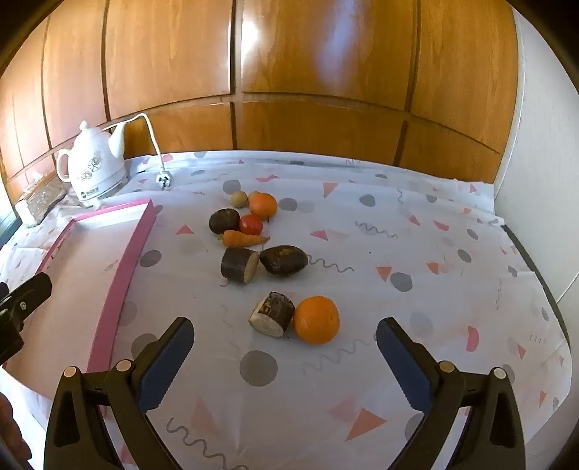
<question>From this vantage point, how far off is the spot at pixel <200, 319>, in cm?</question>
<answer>19.1</answer>
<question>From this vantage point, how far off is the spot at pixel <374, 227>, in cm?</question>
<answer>31.7</answer>
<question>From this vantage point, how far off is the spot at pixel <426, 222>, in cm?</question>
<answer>33.6</answer>
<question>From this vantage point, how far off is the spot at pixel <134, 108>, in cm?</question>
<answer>38.1</answer>
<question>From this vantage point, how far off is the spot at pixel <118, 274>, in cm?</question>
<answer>18.2</answer>
